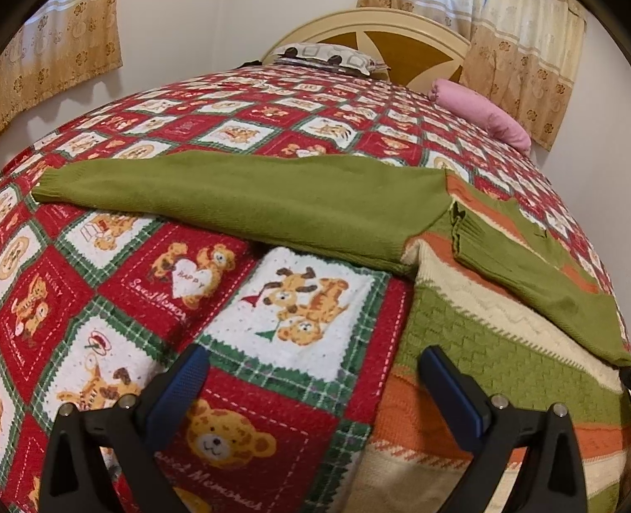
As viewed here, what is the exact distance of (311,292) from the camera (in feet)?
0.455

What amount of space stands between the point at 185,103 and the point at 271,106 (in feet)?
0.649

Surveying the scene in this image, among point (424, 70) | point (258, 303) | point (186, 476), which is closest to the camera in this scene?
point (186, 476)

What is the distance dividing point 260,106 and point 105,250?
0.347m

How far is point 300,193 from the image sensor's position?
194mm

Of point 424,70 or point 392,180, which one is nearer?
point 392,180

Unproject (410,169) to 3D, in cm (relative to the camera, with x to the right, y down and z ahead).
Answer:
(10.7, -9.9, 26.4)

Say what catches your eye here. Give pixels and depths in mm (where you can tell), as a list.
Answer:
- smooth painted headboard (386, 28)
- knitted sweater (477, 366): 106 mm

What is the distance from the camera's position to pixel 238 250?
0.161 m

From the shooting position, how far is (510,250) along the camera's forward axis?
0.625 feet

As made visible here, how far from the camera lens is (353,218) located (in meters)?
0.174

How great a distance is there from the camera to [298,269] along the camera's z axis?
5.92 inches

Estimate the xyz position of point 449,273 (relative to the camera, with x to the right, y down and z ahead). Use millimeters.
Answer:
(86, 10, 147)

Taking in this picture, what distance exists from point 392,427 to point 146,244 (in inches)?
7.05

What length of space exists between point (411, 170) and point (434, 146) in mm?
202

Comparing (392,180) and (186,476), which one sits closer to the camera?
(186,476)

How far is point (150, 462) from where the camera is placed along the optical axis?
36 mm

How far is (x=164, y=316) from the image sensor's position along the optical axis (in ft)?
0.379
